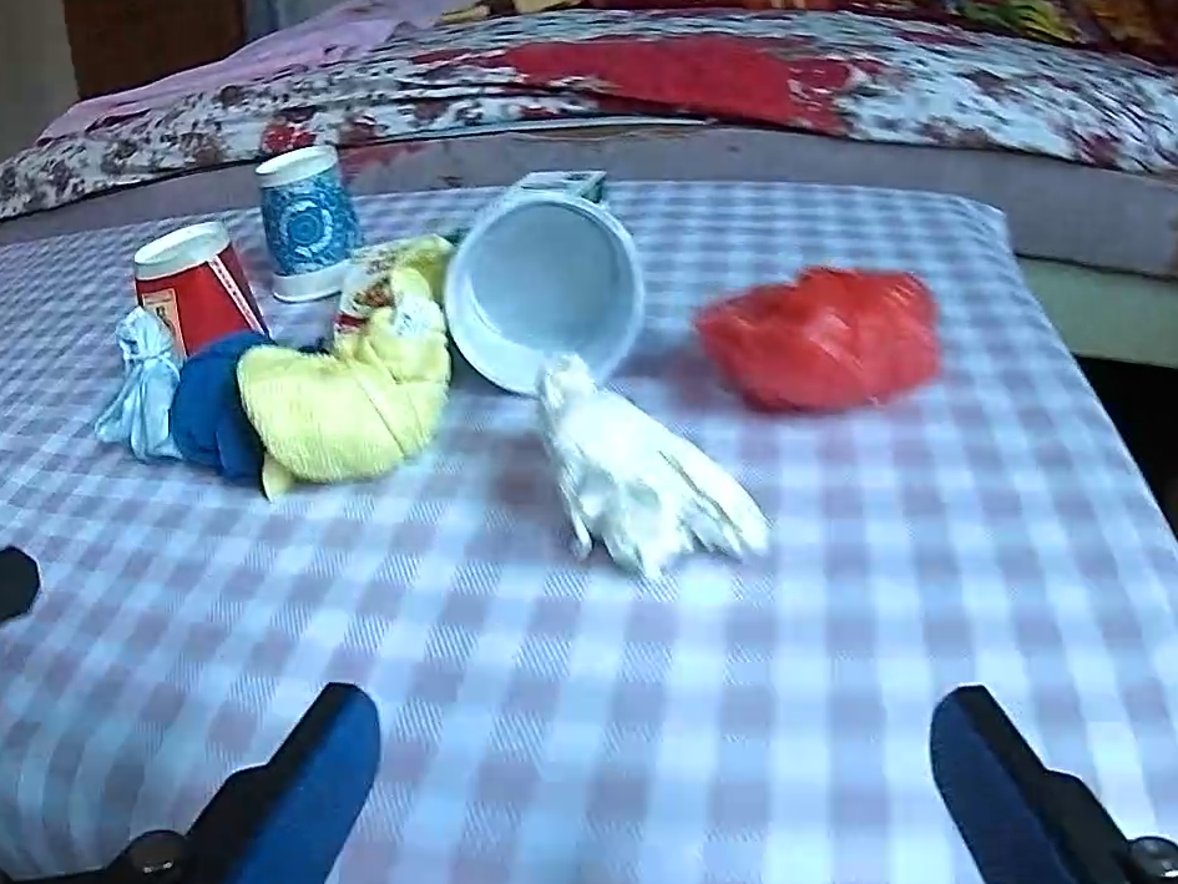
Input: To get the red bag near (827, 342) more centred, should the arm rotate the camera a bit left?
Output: no
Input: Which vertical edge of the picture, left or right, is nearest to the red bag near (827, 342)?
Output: right
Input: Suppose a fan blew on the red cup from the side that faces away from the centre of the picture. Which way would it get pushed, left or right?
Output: right
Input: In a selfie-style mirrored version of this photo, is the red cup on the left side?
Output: no
